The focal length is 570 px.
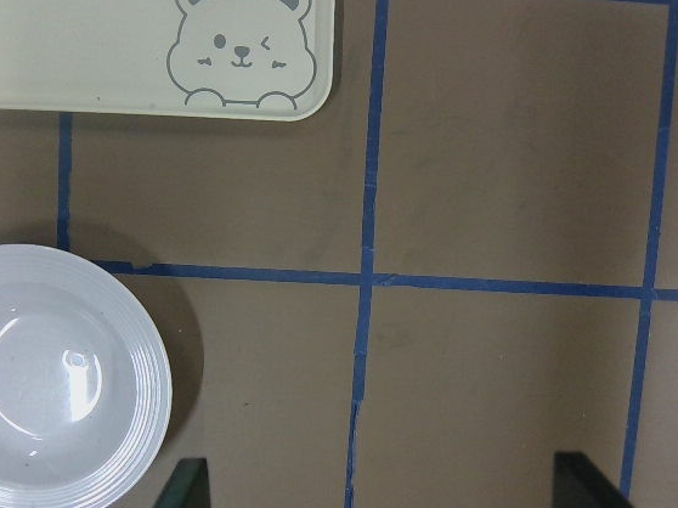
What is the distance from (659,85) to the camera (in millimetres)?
460

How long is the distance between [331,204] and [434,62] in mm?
139

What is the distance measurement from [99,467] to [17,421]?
3.12 inches

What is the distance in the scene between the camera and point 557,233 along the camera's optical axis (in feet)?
1.533

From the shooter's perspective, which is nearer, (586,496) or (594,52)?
(586,496)

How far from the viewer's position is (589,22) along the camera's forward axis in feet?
1.489

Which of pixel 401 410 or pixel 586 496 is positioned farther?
pixel 401 410

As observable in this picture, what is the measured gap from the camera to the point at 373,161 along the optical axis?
0.457m

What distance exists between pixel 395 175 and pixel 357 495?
0.893 feet

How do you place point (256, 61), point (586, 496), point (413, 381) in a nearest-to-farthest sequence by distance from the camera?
point (586, 496), point (256, 61), point (413, 381)

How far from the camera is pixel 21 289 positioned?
0.431 metres

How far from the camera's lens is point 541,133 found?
0.460 m

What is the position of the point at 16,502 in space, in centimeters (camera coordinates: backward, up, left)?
(-44.1, -19.7, 25.6)

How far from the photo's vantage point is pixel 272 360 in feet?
1.534

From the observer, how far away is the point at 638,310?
0.475 metres

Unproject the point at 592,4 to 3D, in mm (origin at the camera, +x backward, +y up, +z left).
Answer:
(-453, 199, -201)

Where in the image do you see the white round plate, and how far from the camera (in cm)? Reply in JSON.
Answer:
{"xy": [49, 387], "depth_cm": 45.6}
